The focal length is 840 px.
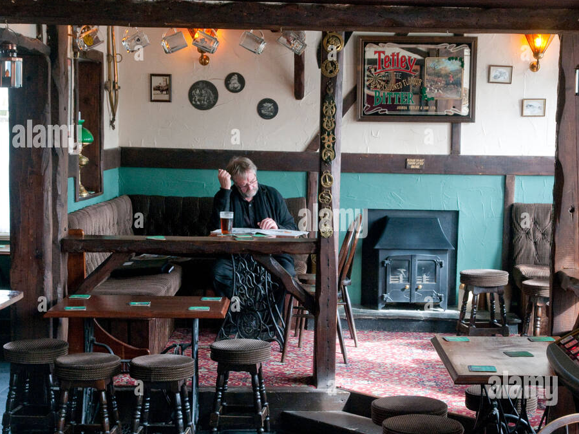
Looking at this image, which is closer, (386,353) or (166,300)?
(166,300)

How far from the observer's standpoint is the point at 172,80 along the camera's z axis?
872cm

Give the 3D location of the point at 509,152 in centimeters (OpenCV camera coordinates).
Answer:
(227, -67, 855)

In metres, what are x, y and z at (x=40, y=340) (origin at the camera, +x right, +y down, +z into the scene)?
(-1.56, 0.78, 5.33)

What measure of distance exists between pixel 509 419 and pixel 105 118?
509cm

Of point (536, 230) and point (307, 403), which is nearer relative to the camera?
point (307, 403)

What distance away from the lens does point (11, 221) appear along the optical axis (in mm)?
5737

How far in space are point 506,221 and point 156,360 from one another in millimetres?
4717

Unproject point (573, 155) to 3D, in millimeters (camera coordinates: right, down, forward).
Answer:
(1800, -391, 5247)

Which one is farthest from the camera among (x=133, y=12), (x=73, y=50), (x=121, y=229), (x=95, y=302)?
(x=121, y=229)

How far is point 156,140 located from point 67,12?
15.4 feet

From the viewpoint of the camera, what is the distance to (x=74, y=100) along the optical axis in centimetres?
709

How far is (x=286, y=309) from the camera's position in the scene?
7266 mm

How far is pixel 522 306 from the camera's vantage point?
817 cm

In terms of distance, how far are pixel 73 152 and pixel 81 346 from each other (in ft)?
6.08

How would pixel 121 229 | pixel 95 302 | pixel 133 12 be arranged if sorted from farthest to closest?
pixel 121 229
pixel 95 302
pixel 133 12

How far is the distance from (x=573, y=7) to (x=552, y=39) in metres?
4.84

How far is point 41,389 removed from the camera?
5.72m

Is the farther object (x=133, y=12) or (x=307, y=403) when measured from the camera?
(x=307, y=403)

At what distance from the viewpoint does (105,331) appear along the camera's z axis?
6.28 metres

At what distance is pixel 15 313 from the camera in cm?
567

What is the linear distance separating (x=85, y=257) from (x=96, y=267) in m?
0.24

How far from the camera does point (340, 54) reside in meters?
5.87
